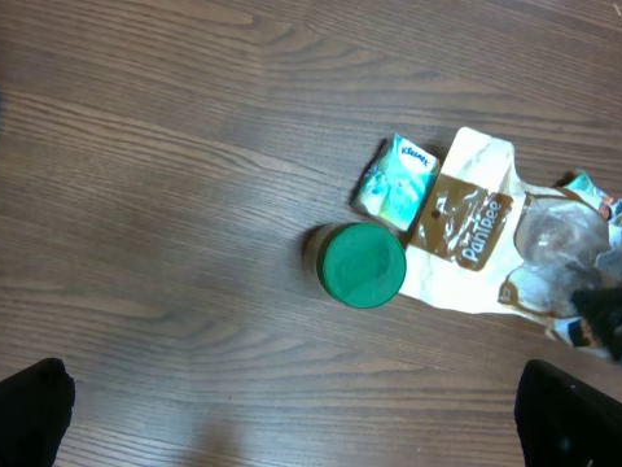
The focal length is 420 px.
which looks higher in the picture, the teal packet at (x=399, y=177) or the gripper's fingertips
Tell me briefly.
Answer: The teal packet at (x=399, y=177) is higher in the picture.
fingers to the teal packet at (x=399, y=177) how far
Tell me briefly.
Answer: It's 12.3 inches.
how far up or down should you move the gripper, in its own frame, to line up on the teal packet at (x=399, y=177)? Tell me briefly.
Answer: Go 1.8 inches down.
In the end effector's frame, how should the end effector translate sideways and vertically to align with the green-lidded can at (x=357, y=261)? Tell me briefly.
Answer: It's 2.4 inches to the right and 3.3 inches down.
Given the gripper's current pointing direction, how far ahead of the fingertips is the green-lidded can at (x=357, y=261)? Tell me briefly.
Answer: 8.0 inches along the approach axis.
